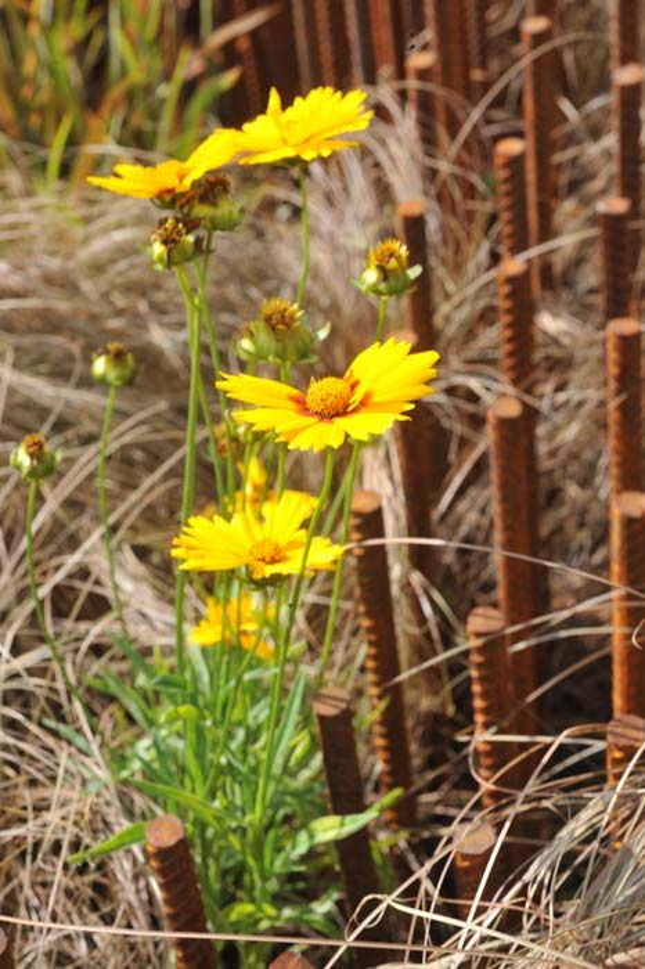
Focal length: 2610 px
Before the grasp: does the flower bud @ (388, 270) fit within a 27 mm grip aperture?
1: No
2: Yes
2

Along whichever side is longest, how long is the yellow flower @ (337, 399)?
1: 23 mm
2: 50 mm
2

